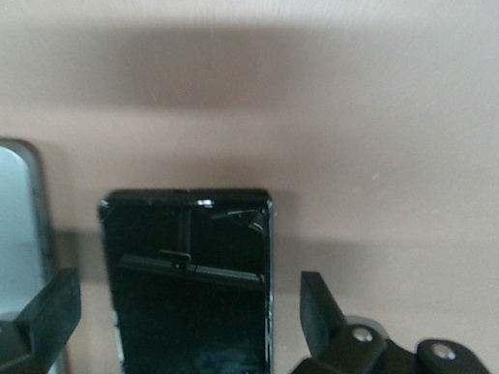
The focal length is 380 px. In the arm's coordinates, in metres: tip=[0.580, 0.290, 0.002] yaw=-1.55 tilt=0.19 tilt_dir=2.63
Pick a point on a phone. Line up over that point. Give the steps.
Phone: pixel (190, 282)
Where the gripper would land: (194, 279)
Gap right in the picture ~ 0.000 m
Gap up in the picture ~ 0.007 m
Picture right, in the arm's axes = (cos(yaw), sin(yaw)) = (cos(-1.55), sin(-1.55)) = (0.021, -1.000)
Picture up, in the arm's axes = (-sin(yaw), cos(yaw)) = (1.000, 0.021)
Move = gap right * picture right + gap up * picture up = 0.000 * (0.021, -1.000) + 0.007 * (1.000, 0.021) = (0.007, 0.000) m
New position = tip + move = (0.580, 0.290) + (0.007, 0.000) = (0.587, 0.290) m
Length of the move = sqrt(0.007**2 + 0.000**2) = 0.007 m
Lined up already (within 0.02 m)? 0.007 < 0.02, so yes
